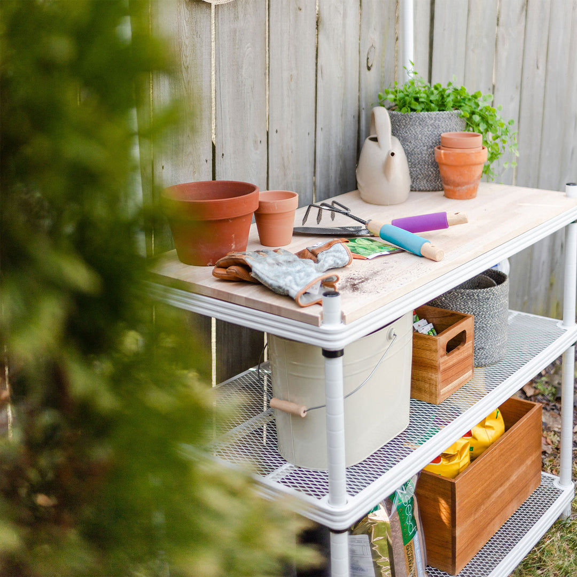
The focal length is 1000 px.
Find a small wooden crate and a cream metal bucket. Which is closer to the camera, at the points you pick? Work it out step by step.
Small wooden crate: pixel (442, 354), depth: about 220.6 cm
Cream metal bucket: pixel (359, 406), depth: about 199.1 cm
Comparison: 199.1 < 220.6
Answer: cream metal bucket
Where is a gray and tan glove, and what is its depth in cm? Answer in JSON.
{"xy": [288, 270], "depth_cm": 187.1}
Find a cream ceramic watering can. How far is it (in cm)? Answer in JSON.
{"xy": [382, 164], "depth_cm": 240.9}
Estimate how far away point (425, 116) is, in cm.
251.3
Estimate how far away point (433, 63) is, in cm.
295.2
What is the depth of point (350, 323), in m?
1.755
